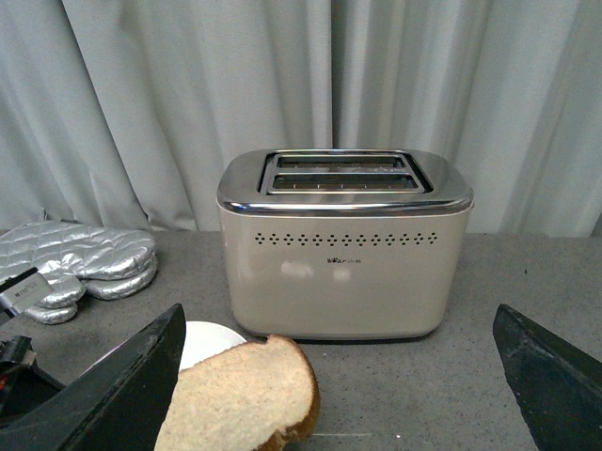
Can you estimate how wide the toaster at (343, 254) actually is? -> Approximately 23.3cm.
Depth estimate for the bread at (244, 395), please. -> Approximately 28.7cm.
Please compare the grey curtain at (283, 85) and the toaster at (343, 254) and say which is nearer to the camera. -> The toaster.
